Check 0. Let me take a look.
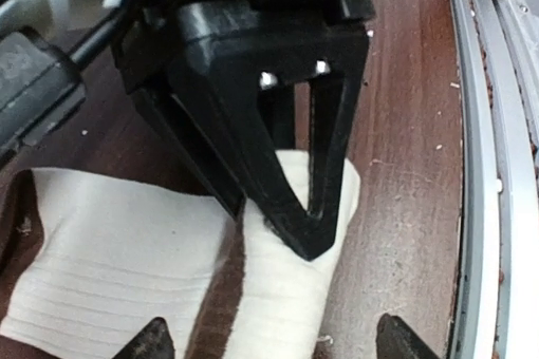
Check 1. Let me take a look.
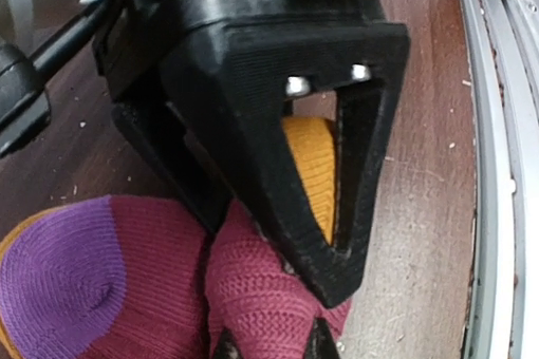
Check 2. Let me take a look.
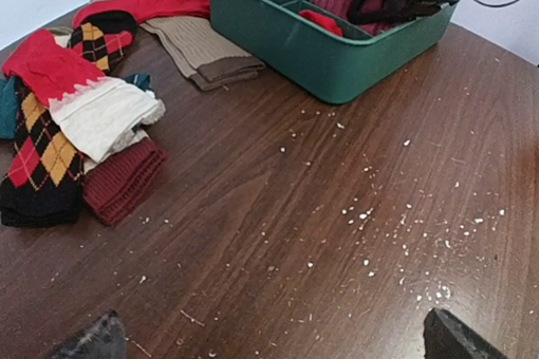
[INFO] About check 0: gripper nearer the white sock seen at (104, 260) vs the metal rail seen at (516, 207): the white sock
